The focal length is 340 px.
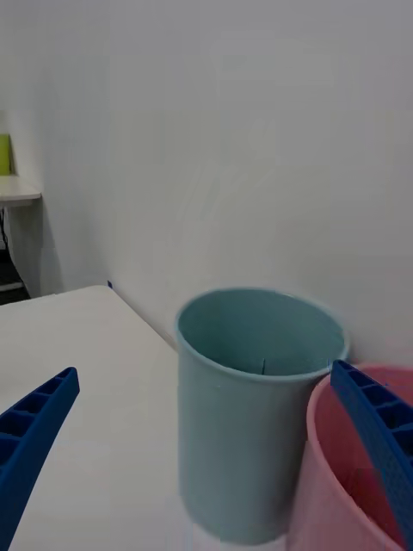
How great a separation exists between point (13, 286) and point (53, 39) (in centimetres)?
206.2

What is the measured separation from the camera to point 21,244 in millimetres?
2248

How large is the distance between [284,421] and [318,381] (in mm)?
44

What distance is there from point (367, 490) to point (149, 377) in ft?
1.194

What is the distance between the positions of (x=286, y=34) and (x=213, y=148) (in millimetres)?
159

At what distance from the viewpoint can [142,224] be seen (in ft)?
2.271

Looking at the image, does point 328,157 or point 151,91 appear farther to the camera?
point 151,91

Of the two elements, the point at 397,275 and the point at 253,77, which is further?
the point at 253,77

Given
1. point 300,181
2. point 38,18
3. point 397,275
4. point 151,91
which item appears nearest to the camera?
point 397,275

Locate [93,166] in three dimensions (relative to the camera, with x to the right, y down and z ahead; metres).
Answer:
(-0.280, -0.285, 0.862)

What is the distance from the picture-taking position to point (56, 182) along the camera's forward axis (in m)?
1.190

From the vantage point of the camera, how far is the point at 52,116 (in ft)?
3.521

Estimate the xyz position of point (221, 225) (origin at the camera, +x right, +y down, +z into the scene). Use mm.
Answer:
(26, -74, 484)

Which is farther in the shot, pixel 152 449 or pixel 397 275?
pixel 152 449

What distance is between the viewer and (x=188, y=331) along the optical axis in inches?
14.18

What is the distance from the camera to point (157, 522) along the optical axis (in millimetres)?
361

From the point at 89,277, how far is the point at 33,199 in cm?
77.4

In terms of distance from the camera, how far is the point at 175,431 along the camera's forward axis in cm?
47.4

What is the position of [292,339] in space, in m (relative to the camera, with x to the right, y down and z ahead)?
(0.104, 0.072, 0.394)

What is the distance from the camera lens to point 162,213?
616 millimetres

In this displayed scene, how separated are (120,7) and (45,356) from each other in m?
0.649

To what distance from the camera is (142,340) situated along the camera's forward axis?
674 mm

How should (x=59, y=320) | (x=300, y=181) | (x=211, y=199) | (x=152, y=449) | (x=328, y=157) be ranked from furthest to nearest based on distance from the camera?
(x=59, y=320), (x=211, y=199), (x=152, y=449), (x=300, y=181), (x=328, y=157)
